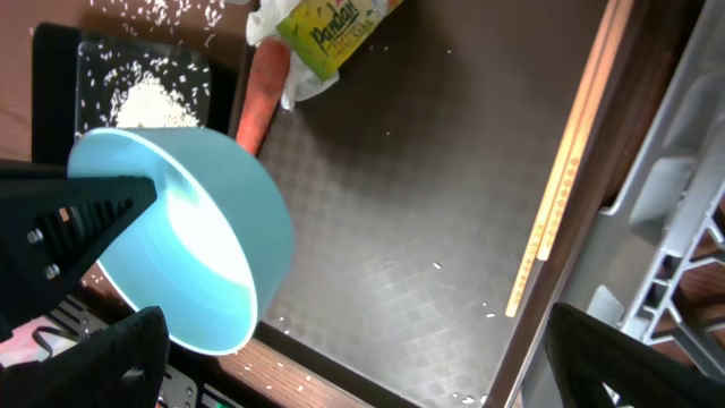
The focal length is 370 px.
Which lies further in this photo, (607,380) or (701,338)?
(701,338)

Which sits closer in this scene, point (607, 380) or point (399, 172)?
point (607, 380)

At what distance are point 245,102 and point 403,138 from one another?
0.142m

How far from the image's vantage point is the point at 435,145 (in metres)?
0.279

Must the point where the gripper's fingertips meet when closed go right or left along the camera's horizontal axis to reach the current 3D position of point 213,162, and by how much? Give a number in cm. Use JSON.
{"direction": "left", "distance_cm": 6.1}

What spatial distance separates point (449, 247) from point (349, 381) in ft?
0.524

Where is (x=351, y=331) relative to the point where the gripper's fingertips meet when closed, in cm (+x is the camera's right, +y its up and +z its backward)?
(-0.6, -8.1, -23.4)

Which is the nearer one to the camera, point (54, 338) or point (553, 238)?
point (553, 238)

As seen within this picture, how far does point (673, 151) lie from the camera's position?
177 mm

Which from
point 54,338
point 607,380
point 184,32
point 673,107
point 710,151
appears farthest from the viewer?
point 54,338

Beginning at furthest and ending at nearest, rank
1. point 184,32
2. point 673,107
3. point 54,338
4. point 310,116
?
point 54,338
point 184,32
point 310,116
point 673,107

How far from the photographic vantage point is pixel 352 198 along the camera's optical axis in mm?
312

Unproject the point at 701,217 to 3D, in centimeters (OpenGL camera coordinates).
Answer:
(13.6, -0.6, -14.4)

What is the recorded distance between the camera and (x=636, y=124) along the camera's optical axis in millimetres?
219

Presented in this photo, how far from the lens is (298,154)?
0.329 metres

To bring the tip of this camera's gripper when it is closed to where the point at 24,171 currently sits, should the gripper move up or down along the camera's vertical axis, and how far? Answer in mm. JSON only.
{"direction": "up", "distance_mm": 49}

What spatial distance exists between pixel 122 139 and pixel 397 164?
18.5 centimetres

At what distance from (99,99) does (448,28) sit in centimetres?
40.5

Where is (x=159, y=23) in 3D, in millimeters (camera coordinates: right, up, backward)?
(-209, 187, -381)

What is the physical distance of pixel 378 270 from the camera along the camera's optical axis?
0.310 m

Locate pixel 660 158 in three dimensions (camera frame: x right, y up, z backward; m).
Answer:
(0.151, 0.022, -0.182)

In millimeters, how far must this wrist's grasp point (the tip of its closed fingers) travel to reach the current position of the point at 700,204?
148

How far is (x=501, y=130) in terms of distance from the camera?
0.259 metres

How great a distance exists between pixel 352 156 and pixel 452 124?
3.34 inches

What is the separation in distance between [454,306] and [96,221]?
245 millimetres

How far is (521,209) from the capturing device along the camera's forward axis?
259mm

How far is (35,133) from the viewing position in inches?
16.74
